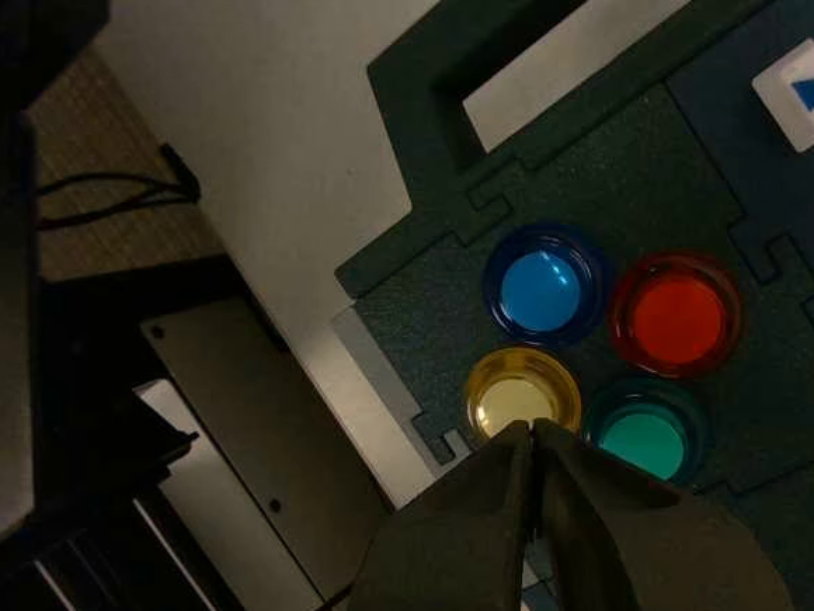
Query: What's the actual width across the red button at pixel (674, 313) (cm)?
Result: 3.0 cm, roughly.
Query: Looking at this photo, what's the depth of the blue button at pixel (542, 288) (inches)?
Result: It's roughly 5.8 in from the lens.
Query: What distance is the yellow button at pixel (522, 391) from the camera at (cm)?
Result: Its depth is about 15.7 cm.
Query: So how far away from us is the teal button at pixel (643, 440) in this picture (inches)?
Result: The depth is 5.9 in.
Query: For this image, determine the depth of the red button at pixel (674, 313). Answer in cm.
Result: 14.1 cm or so.
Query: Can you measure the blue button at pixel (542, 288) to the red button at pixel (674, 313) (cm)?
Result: Roughly 3.2 cm.
